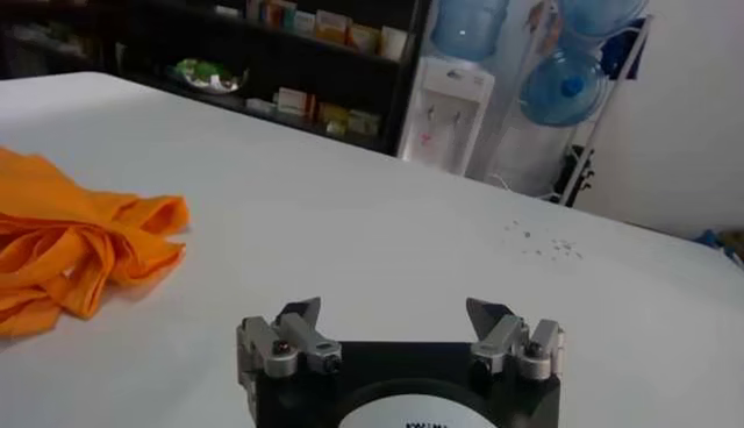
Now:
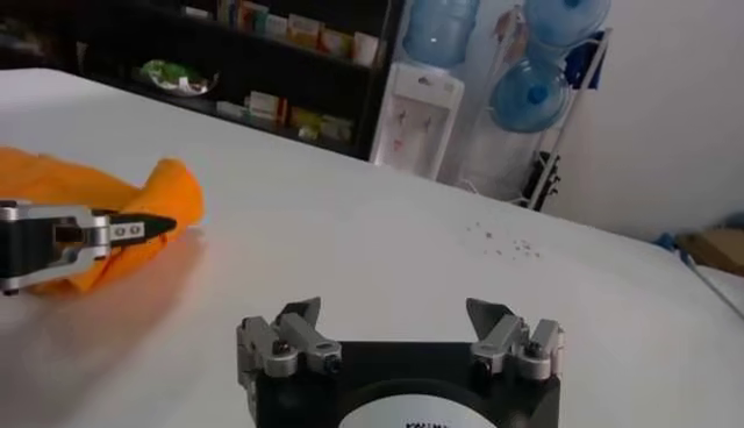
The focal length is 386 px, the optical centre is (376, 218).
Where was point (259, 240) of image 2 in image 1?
[297, 238]
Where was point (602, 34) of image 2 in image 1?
[643, 21]
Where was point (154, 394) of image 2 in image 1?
[205, 389]
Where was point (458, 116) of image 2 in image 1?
[488, 110]
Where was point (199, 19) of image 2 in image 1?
[229, 17]
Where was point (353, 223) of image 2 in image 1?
[388, 222]
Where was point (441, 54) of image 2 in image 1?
[470, 46]
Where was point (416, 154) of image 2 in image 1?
[444, 149]
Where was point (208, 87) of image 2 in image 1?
[238, 85]
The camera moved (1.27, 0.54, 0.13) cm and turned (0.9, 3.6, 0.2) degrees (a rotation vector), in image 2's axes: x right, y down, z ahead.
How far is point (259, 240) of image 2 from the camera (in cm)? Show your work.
In image 1: (297, 238)
Lens distortion: small
Without the rotation = (297, 238) rotated by (-0.9, -3.6, -0.2) degrees = (271, 245)
Disparity in x = 271 - 259 = 12 px
Pixels from centre = 271 - 376 = -105 px
Depth = (focal length * move right - pixels from centre * move ahead) / disparity = (386 * 1.27 - (-105) * 0.13) / 12 = (490.22 - (-13.65)) / 12 = 503.87 / 12 = 42.0 cm
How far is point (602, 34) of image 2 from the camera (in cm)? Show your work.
In image 1: (643, 21)
Lens distortion: small
Without the rotation = (643, 21) rotated by (-0.9, -3.6, -0.2) degrees = (606, 35)
Disparity in x = 606 - 602 = 4 px, too small to triangulate
Depth by eye ~ 133.4 cm
